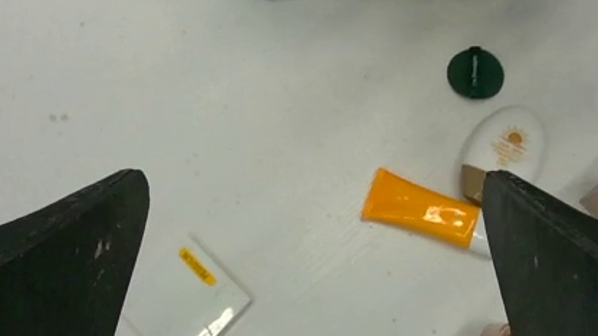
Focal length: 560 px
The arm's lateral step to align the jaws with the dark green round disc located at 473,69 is 5.2 inches right.
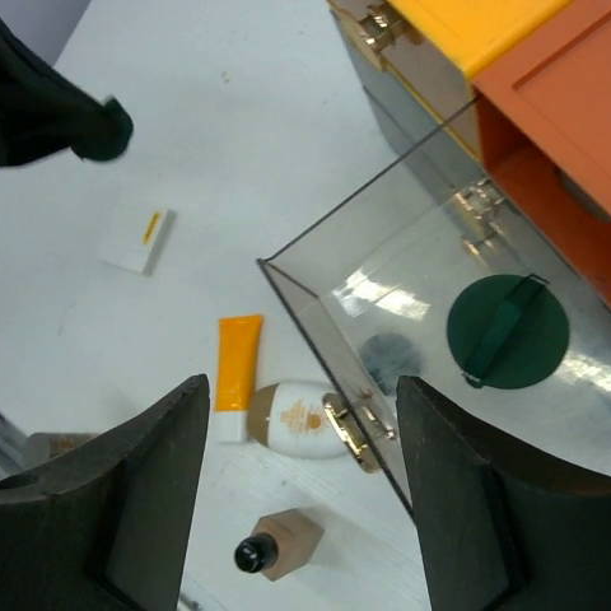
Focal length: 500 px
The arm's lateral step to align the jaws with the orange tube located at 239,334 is 2.3 inches left.
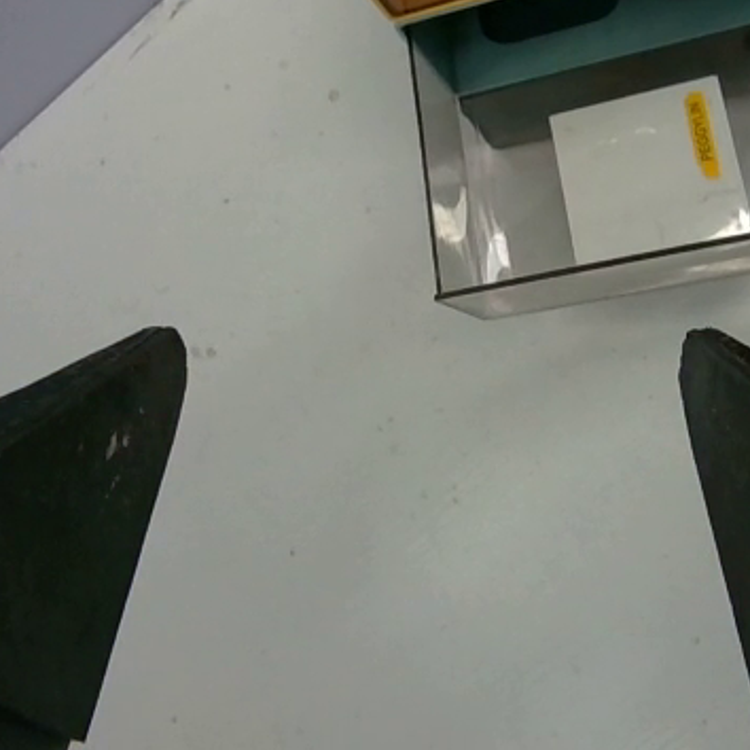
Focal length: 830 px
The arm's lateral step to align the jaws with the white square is 3.5 inches right.
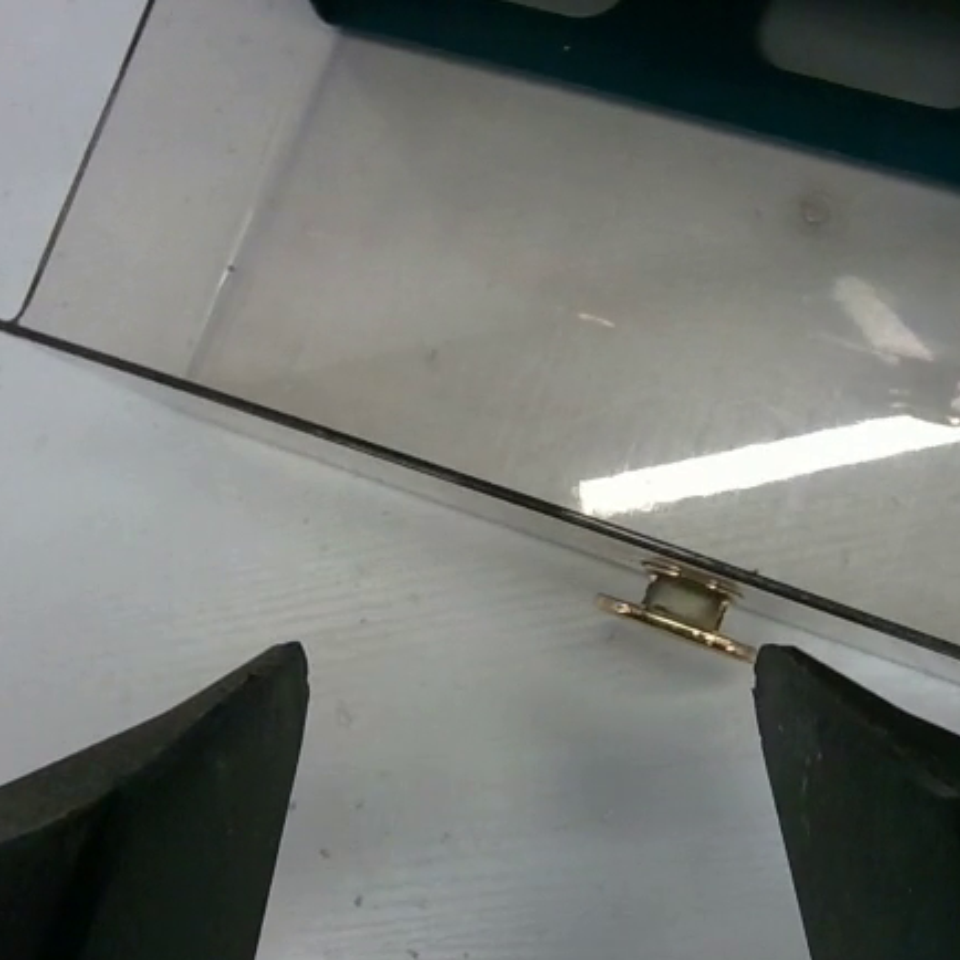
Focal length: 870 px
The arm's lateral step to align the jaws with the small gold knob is 1.4 inches right.
